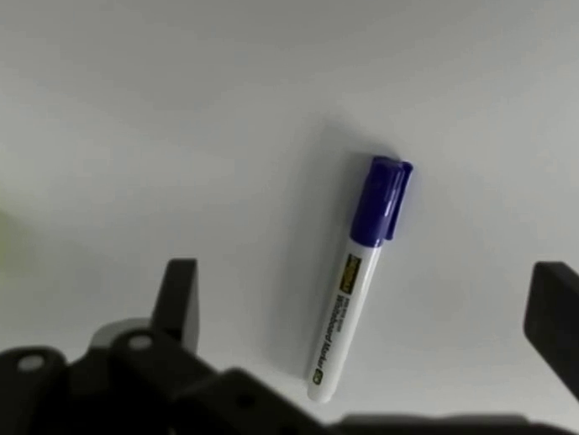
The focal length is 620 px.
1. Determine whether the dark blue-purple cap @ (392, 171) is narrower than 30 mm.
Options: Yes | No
Yes
